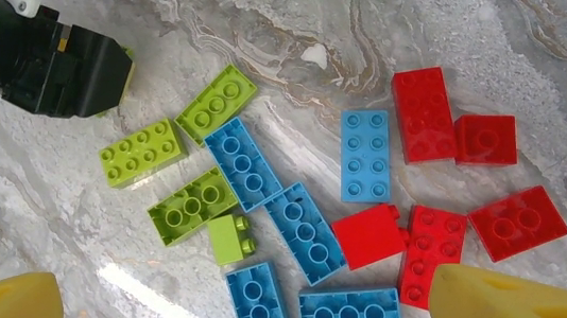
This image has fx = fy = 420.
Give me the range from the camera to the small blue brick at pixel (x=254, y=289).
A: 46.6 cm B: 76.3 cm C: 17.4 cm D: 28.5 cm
D

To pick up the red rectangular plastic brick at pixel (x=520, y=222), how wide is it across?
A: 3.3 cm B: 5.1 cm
A

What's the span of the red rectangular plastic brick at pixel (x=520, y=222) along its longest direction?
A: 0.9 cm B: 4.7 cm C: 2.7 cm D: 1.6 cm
B

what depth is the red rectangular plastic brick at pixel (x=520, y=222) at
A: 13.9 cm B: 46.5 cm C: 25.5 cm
C

